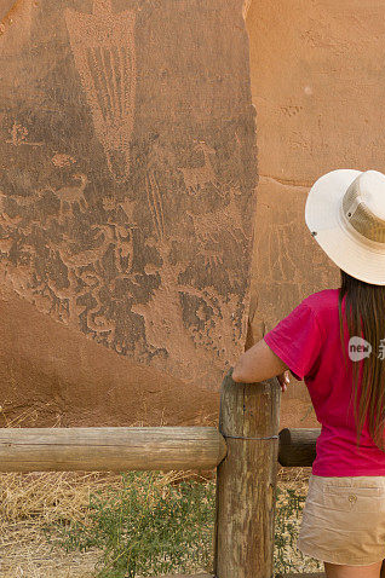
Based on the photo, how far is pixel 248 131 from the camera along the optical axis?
473cm

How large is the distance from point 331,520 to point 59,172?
2672 mm

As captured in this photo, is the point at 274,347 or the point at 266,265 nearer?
the point at 274,347

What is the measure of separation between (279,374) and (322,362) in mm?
202

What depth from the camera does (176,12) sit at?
4689 millimetres

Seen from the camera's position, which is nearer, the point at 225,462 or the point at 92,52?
the point at 225,462

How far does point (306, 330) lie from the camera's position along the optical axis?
2.26m

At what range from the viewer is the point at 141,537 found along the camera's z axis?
9.75ft

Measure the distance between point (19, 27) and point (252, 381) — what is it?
2.75 metres

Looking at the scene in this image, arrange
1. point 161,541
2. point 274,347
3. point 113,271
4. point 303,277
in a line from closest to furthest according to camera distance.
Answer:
point 274,347 → point 161,541 → point 113,271 → point 303,277

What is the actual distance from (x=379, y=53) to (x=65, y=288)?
2473 millimetres

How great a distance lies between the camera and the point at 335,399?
2.35 meters

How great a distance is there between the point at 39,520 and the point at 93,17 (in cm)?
244

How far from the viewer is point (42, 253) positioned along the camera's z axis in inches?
178

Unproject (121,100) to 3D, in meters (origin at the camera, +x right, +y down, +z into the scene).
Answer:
(-0.34, -0.91, 4.62)

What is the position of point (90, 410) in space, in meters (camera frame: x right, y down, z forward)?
(-0.52, 0.62, 4.73)

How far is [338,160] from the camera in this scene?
5575 mm

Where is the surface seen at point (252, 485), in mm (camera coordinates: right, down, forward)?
(167, 549, 2572)

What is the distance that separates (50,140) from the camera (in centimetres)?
453

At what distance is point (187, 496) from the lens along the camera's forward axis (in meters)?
2.97

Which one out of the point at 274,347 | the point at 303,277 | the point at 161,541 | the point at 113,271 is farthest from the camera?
the point at 303,277

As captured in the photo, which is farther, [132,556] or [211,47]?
[211,47]

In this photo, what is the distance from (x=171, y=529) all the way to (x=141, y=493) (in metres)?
0.46
